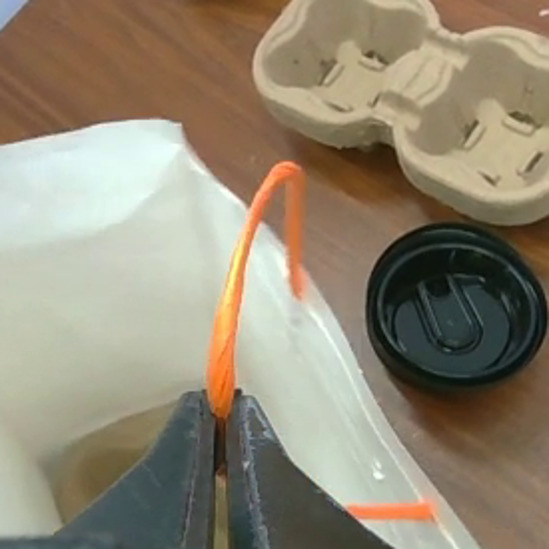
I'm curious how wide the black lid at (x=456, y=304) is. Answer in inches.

approximately 3.5 in

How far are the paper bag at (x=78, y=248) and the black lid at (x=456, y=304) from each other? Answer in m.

approximately 0.230 m

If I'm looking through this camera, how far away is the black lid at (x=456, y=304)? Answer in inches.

approximately 16.4 in

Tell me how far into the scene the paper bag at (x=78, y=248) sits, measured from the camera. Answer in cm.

approximately 26.5 cm

